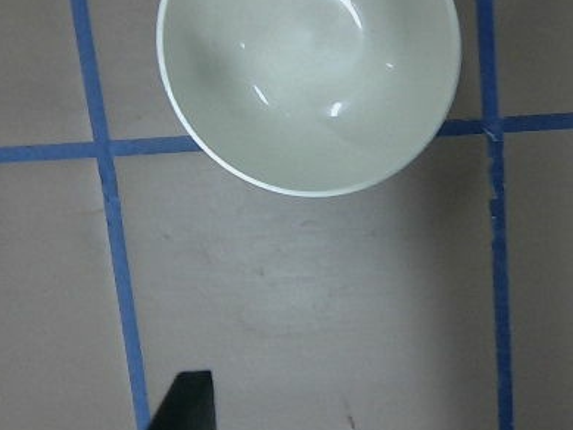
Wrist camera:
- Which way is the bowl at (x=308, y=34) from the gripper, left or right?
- The answer is left.
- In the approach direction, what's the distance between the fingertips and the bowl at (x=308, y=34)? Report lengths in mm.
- 256 millimetres in the pointing direction.
